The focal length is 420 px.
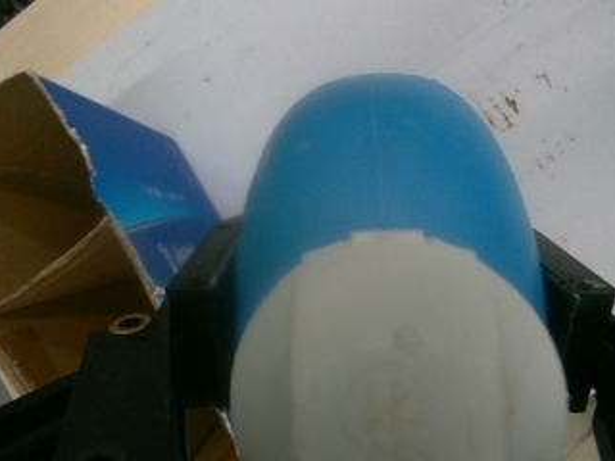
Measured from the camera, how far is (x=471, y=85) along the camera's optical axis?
34.3 centimetres

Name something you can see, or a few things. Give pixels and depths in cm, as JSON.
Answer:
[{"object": "white cap", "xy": [396, 350], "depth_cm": 5.4}]

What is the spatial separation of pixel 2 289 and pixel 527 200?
0.380m

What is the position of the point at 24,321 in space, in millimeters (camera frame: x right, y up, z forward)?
(-171, -55, 260)

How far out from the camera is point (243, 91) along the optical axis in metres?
0.379

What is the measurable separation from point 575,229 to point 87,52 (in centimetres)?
46.9

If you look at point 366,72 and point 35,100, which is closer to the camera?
point 35,100

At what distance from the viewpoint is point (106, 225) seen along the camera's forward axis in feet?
0.754

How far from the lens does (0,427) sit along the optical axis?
0.067 metres

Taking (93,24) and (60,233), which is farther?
(93,24)

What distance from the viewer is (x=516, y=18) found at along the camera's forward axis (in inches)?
13.24

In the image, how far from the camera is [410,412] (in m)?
0.052

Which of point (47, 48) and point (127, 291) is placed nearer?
point (127, 291)

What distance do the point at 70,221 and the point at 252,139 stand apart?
0.166m

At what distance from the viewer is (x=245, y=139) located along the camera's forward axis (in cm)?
37.9

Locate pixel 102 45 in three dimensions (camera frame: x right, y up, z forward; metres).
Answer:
(-0.193, 0.176, 0.403)

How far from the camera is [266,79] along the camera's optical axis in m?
0.375

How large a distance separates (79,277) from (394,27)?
0.312m
